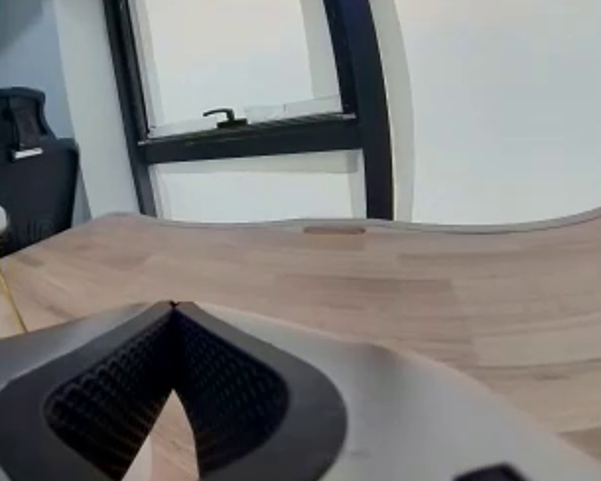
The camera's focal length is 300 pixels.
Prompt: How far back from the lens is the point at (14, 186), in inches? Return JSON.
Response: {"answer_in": 20.9}

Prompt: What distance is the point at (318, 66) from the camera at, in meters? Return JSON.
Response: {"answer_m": 0.799}

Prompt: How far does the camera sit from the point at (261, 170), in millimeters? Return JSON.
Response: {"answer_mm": 977}

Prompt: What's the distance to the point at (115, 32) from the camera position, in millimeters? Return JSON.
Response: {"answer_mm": 785}

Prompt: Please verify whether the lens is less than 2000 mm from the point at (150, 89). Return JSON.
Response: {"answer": true}

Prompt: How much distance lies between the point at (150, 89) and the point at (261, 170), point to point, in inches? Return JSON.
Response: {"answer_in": 21.8}

